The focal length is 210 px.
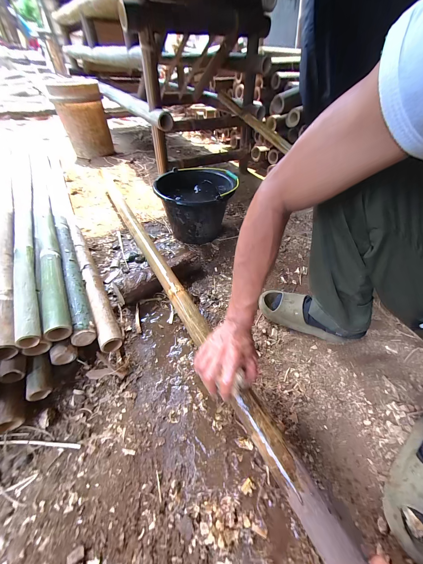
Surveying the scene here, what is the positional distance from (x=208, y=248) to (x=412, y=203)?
1.983 feet

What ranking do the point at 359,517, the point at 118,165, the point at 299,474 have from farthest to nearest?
the point at 118,165, the point at 359,517, the point at 299,474

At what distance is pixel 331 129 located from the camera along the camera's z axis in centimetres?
21.0

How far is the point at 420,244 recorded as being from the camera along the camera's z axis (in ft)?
0.954

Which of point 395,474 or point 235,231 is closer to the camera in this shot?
point 395,474

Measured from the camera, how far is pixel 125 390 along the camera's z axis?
456 mm

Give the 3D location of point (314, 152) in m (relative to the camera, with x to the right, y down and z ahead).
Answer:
(0.114, -0.143, 0.231)

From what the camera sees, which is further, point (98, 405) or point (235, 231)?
point (235, 231)

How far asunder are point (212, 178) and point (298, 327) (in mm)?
634

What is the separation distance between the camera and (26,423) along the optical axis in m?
0.402

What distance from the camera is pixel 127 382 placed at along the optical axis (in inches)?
18.35

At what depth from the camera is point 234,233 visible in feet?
2.840

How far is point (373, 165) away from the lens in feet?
0.687

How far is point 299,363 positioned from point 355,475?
20.1 cm

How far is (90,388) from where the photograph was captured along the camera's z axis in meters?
0.449

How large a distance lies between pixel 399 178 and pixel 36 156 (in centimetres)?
167.0

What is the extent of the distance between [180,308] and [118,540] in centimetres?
38.3

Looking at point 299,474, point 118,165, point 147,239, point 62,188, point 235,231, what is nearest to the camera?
point 299,474

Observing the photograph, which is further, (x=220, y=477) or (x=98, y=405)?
(x=98, y=405)

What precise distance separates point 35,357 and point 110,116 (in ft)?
6.840

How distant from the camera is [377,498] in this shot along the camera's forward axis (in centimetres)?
35.2

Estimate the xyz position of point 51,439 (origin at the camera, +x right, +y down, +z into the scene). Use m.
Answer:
(-0.298, 0.294, 0.390)

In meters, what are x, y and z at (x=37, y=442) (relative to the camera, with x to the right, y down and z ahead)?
(-0.317, 0.294, 0.381)
